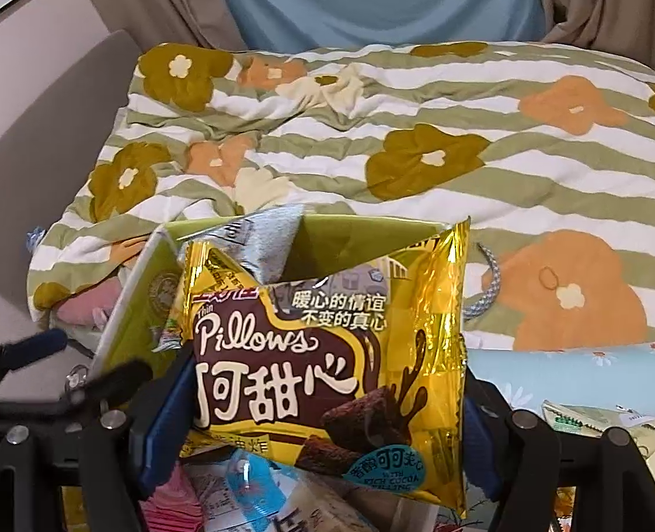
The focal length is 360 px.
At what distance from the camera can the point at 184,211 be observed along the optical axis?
72.7 cm

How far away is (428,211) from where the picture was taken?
1.918 ft

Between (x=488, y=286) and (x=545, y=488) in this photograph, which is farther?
(x=488, y=286)

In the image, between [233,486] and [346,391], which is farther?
[233,486]

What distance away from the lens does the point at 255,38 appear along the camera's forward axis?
1.28 metres

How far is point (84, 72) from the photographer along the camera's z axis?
3.102ft

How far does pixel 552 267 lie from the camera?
490 millimetres

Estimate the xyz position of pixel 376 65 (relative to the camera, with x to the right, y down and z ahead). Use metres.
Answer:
(0.141, -0.561, 0.888)

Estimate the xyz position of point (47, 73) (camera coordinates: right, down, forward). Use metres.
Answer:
(-1.019, -0.695, 0.863)

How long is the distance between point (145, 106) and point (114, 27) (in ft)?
1.98

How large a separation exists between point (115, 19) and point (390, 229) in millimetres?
1572

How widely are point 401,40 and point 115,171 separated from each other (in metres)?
1.15

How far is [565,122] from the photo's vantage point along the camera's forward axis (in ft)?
2.04

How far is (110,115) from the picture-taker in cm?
105.7

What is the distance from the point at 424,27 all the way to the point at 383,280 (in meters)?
1.43

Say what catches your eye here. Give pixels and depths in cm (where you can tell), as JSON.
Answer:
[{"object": "gold snack bag", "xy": [333, 369], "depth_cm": 9.2}, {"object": "blue tablecloth", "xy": [608, 369], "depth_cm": 24.3}, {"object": "open green box", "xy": [140, 299], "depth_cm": 28.2}, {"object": "blue-and-white packet", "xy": [310, 528]}]

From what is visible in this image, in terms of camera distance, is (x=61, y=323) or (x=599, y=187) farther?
(x=61, y=323)

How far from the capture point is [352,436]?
3.50 inches
